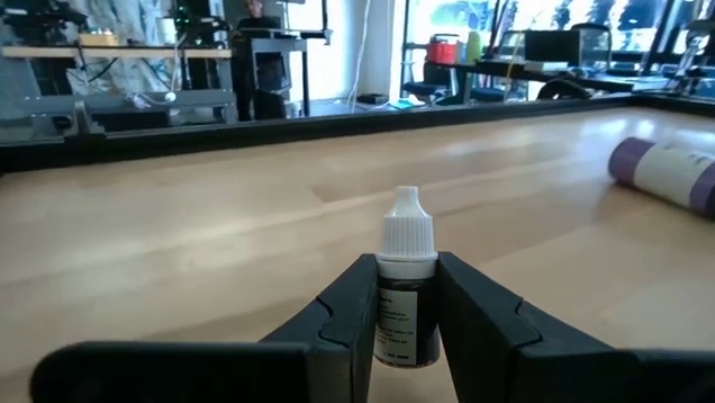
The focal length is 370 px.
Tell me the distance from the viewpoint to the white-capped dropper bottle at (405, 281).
approximately 9.1 cm
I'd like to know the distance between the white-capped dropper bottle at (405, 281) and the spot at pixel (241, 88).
approximately 320.8 cm
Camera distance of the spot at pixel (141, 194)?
approximately 23.2 cm
